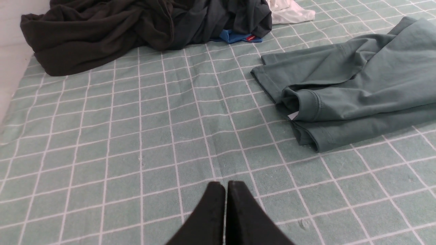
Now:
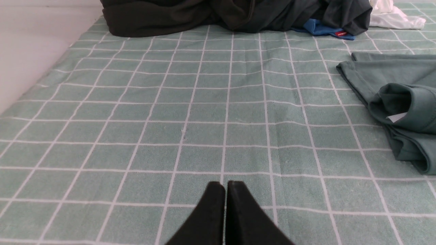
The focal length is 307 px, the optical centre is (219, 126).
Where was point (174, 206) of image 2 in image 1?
[148, 223]
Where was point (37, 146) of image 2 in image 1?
[20, 202]
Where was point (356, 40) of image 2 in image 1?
[264, 41]
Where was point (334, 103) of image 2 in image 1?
[252, 107]
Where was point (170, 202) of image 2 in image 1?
[144, 220]
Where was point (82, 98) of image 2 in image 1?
[43, 148]
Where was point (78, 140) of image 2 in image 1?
[53, 188]
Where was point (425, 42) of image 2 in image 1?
[316, 32]
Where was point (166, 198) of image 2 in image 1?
[141, 218]
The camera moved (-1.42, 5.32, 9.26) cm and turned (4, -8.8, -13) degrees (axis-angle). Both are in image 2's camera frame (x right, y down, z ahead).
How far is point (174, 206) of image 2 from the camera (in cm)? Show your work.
Match in image 1: (148, 223)
Lens distortion: small
With the camera's turn undone = (148, 223) rotated by (-4, 8.8, 13) degrees = (173, 231)
Parallax in y = 231 - 206 = 25 px
Pixels from centre = 231 - 126 = 105 px
Depth = (focal length × move down - pixels from centre × move ahead) / parallax = (307 × 5.32 - 105 × 9.26) / 25 = (1633.24 - 972.3) / 25 = 660.94 / 25 = 26.4 cm
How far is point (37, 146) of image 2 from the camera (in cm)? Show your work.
Match in image 1: (20, 202)
Lens distortion: small
With the camera's turn undone = (20, 202) rotated by (-4, 8.8, 13) degrees = (66, 179)
Parallax in y = 179 - 146 = 33 px
Pixels from centre = 179 - 126 = 53 px
Depth = (focal length × move down - pixels from centre × move ahead) / parallax = (307 × 5.32 - 53 × 9.26) / 33 = (1633.24 - 490.78) / 33 = 1142.46 / 33 = 34.6 cm
